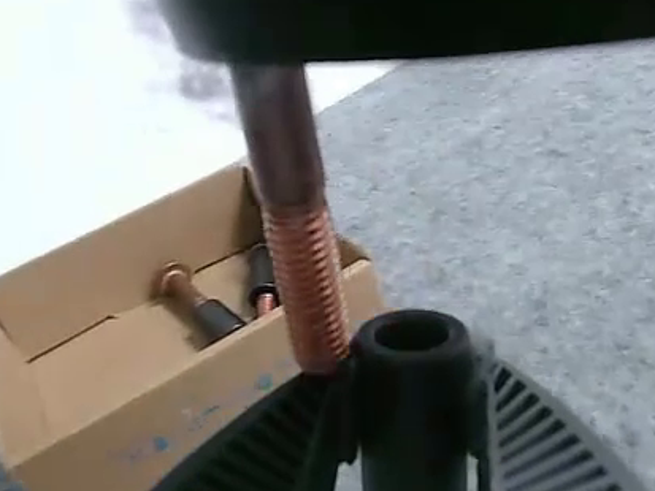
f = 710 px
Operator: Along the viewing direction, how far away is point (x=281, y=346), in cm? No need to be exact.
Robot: 30 centimetres from the camera.
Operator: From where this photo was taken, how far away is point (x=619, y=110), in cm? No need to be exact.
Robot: Somewhere near 47 centimetres.
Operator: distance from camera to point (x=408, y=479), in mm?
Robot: Its depth is about 126 millimetres.
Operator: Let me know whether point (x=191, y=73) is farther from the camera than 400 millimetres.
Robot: Yes.
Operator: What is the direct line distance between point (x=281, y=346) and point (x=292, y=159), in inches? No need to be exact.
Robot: ~8 inches
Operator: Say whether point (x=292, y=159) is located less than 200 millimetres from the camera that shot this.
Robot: Yes.
